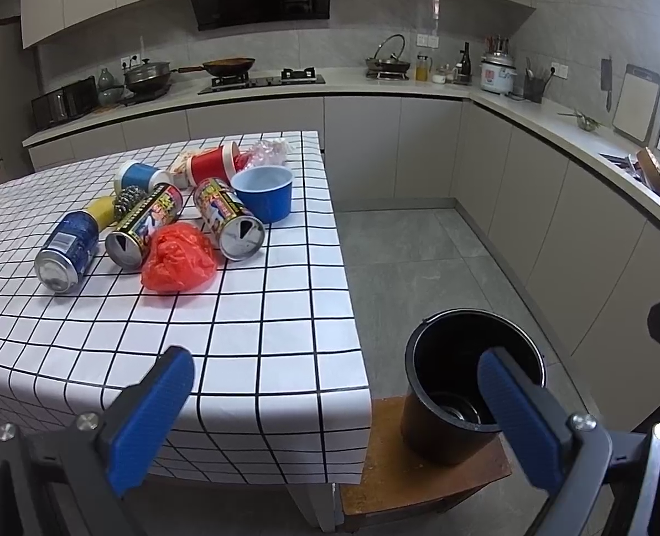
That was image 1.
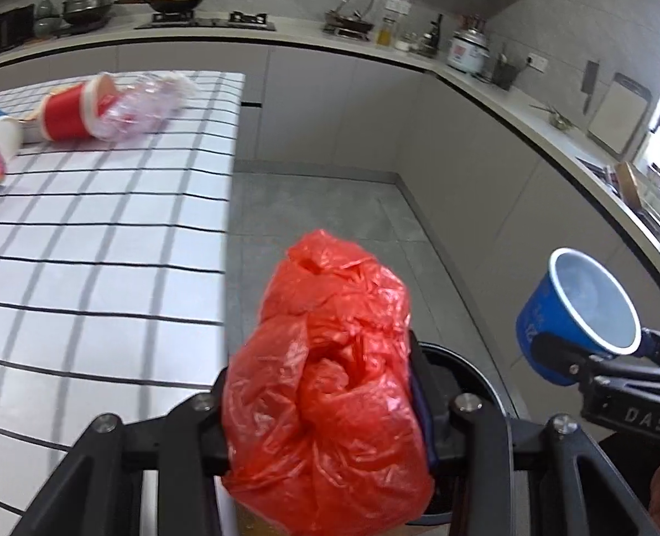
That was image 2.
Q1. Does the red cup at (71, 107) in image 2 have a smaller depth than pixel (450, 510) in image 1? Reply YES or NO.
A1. YES

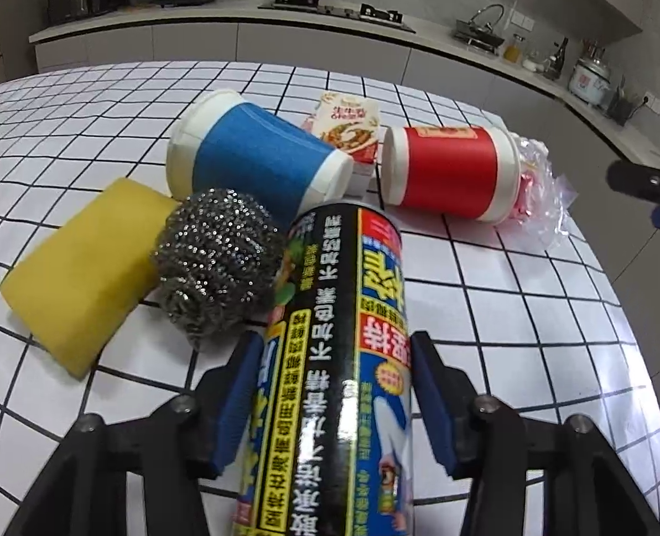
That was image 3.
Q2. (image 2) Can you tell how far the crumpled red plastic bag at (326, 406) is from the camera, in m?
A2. Roughly 0.077 metres

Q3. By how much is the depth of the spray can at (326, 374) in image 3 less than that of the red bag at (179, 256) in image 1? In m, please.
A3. 0.216 metres

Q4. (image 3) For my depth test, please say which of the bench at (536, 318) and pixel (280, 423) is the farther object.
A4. The bench at (536, 318)

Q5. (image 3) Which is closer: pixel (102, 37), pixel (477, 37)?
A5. Pixel (102, 37)

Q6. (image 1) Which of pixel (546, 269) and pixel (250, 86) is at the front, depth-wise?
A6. Pixel (546, 269)

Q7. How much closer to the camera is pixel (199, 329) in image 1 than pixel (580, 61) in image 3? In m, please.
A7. 0.975 metres

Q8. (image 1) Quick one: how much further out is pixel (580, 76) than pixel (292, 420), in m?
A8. Roughly 1.066 metres

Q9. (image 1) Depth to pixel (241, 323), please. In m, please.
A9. Roughly 0.296 metres

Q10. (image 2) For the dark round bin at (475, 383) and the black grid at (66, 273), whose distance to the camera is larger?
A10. The dark round bin

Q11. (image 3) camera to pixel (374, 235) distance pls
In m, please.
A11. Roughly 0.125 metres

